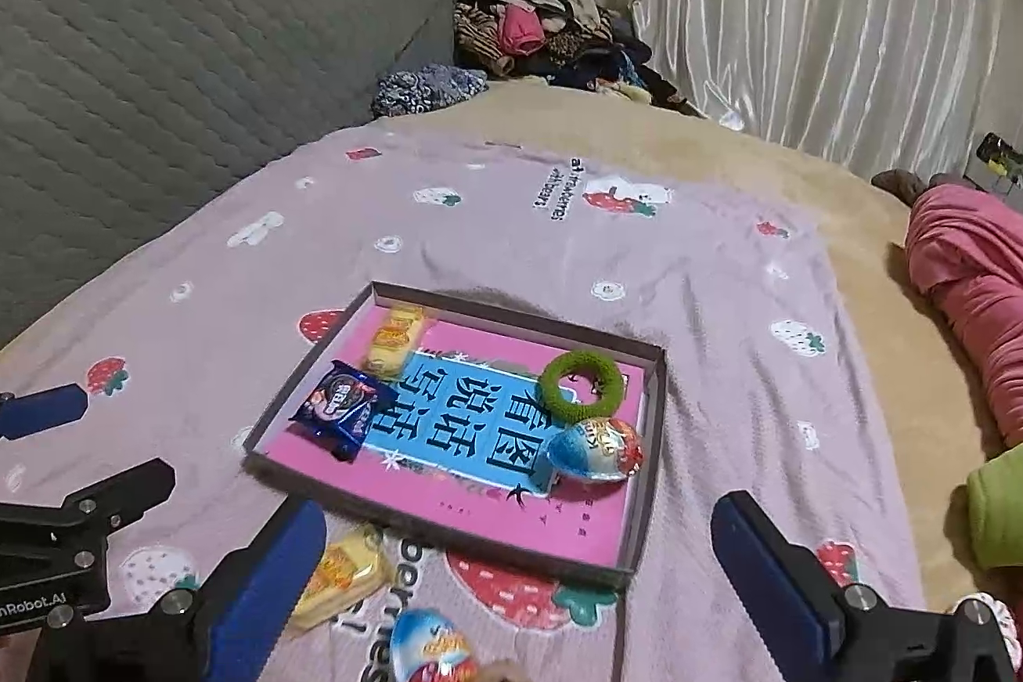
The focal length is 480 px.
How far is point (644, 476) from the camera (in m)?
0.36
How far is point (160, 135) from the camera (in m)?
0.57
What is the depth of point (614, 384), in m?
0.41
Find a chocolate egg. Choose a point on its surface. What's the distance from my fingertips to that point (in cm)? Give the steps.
Where the fingertips would meet: at (525, 492), depth ≈ 12.9 cm
Chocolate egg: at (597, 449), depth ≈ 32.8 cm
Ahead = object depth − fingertip depth = 32.8 − 12.9 = 19.9 cm
Right of the fingertips ≈ 5.2 cm
Down from the fingertips ≈ 2.6 cm
Total distance = √(ahead² + right² + down²) = √(19.9² + 5.2² + 2.6²) = 20.7 cm
